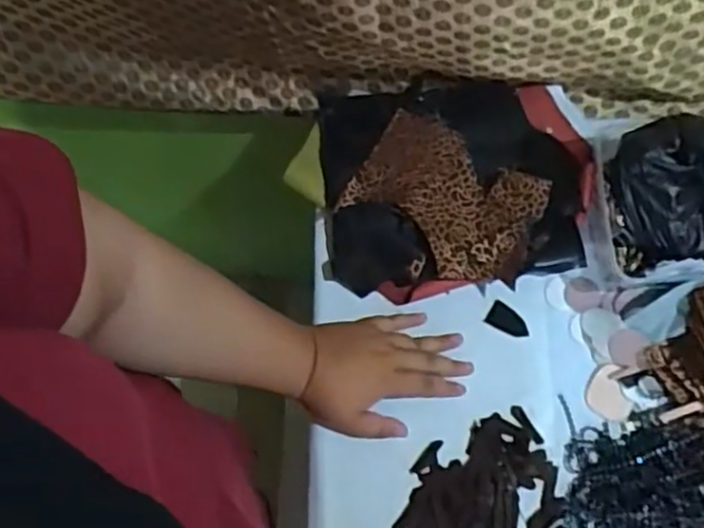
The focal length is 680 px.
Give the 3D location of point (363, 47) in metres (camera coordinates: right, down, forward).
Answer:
(0.012, -0.223, 0.694)

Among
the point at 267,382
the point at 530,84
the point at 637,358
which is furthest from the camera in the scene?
the point at 530,84

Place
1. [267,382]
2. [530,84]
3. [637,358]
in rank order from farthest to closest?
[530,84] → [637,358] → [267,382]

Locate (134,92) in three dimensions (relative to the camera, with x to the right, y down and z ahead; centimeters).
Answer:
(-26.1, -20.6, 80.4)

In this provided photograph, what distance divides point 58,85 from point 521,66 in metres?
0.524

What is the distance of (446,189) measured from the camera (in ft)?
2.260

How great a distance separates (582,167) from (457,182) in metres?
0.125

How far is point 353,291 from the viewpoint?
0.673m

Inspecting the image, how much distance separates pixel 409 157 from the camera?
699 millimetres

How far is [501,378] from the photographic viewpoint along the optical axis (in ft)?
2.145

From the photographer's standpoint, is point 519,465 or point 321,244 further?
point 321,244

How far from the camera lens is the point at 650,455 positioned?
0.609 m

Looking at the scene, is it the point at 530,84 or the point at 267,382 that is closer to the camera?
the point at 267,382

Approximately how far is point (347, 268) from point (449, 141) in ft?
0.588

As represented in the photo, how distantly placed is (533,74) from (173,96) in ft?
1.373

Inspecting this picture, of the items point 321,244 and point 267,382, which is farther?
point 321,244

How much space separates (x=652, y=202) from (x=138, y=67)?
573mm

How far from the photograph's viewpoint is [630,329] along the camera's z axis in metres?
0.651

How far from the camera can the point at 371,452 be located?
0.625 metres

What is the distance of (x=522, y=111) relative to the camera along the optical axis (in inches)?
29.63

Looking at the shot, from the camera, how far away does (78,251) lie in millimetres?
377

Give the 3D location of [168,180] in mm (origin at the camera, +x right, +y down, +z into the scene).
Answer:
(-273, -124, 998)

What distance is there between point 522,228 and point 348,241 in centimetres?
17.0
